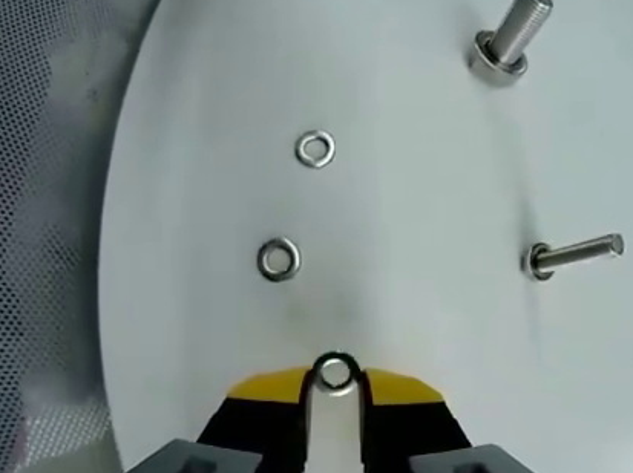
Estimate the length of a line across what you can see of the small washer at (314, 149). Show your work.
Actual size: about 1.8 cm
Edges: (296, 149), (334, 149)
Size in the image = 334 - 296 = 38 px
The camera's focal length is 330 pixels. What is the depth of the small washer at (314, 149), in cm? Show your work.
Distance = focal length * actual size / size in the image = 330 * 1.8 / 38 = 15.6 cm
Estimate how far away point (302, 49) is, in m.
0.165
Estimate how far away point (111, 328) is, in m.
0.133
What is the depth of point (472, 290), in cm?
13.6
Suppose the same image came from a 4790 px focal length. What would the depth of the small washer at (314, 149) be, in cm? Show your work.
Distance = focal length * actual size / size in the image = 4790 * 1.8 / 38 = 226.9 cm
